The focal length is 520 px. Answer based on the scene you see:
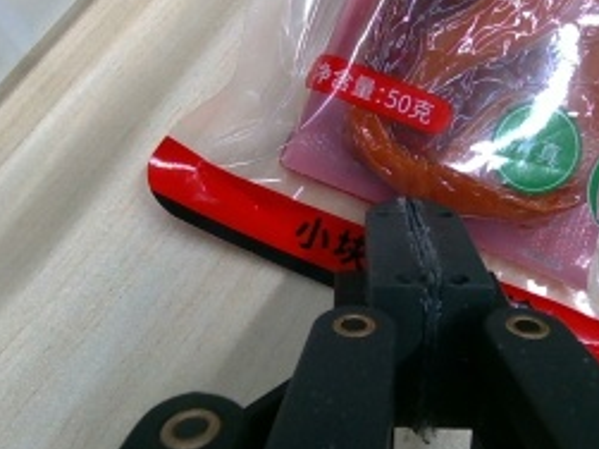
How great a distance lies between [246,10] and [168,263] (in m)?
0.07

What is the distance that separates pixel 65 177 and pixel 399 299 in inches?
3.23

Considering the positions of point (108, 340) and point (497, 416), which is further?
point (108, 340)

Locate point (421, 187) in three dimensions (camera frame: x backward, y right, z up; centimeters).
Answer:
(-9.6, 2.3, 0.7)

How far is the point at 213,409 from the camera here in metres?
0.06

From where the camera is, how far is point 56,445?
0.338 ft

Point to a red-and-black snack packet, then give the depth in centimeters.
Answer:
(478, 103), 9.4 centimeters

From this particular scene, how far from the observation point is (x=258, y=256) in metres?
0.11

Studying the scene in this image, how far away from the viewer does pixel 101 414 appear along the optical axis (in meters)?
0.10

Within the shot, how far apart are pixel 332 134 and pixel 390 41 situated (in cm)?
2.1

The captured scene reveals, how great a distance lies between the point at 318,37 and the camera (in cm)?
11.6

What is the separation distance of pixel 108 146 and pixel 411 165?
68 mm

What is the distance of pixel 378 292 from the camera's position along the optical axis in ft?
0.23

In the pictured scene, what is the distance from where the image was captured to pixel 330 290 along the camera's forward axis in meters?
0.11

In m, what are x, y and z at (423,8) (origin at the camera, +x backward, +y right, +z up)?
(-0.098, 0.024, 0.042)

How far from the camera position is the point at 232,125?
122 millimetres

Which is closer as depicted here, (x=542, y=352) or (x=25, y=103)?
(x=542, y=352)

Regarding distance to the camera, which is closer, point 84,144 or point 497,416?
point 497,416
